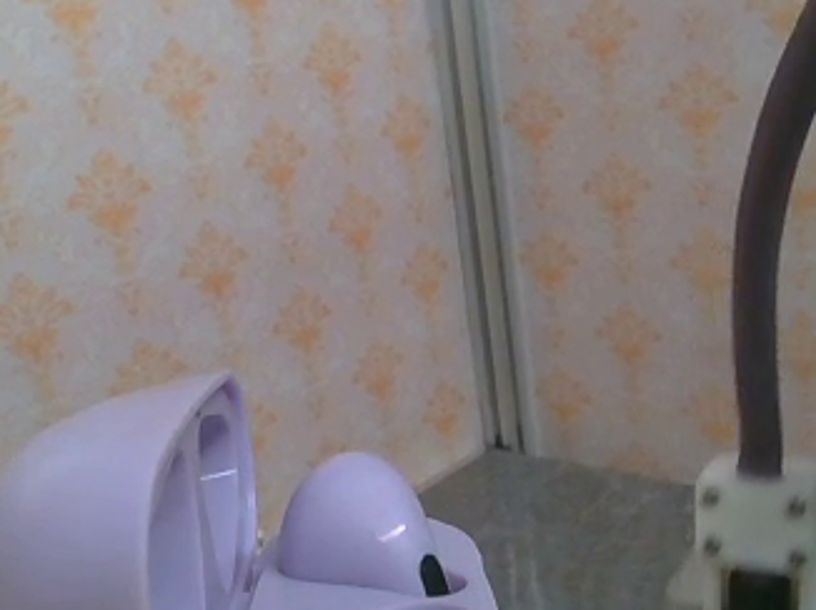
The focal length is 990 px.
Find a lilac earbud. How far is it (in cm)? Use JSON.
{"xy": [356, 526], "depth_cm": 8.0}
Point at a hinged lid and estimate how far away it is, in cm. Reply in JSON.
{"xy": [116, 543], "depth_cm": 5.8}
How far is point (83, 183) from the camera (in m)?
0.609
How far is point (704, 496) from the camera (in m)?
0.172
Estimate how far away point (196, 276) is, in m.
0.676
